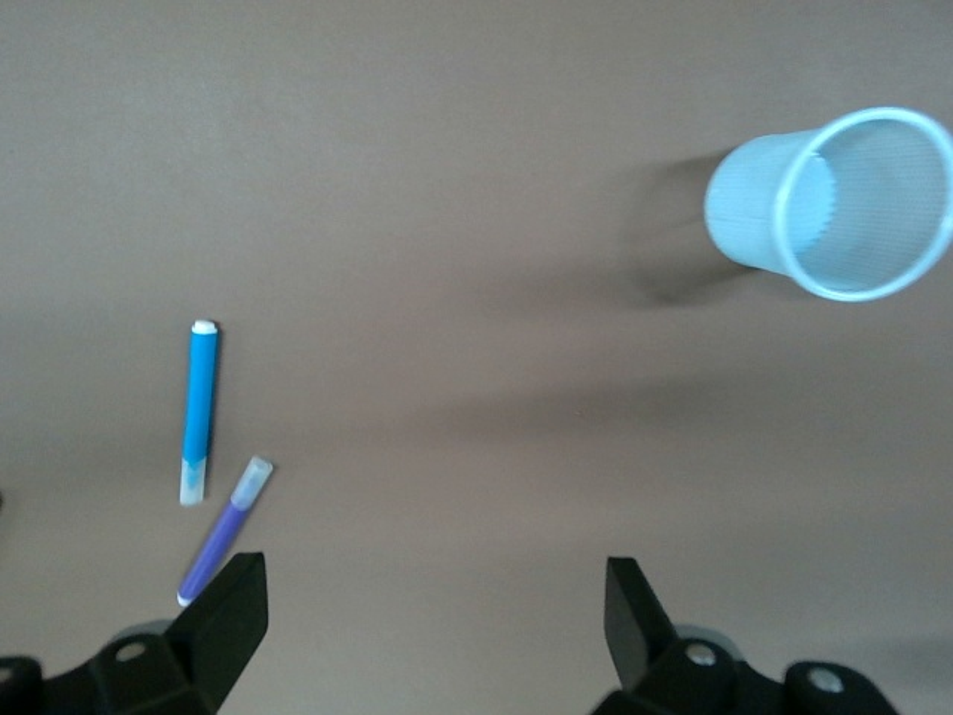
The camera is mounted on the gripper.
Operator: If the image were mirrored left-to-right, which side would the blue cup at (839, 207) be on relative to the marker at (230, 522), left or right?
(1) left
(2) right
Robot: 1
Operator: Of the two upright gridlines in a rule-of-thirds overlay, which one, left or right, is more distant from the blue cup at (839, 207)?
(1) right
(2) left
Robot: 2
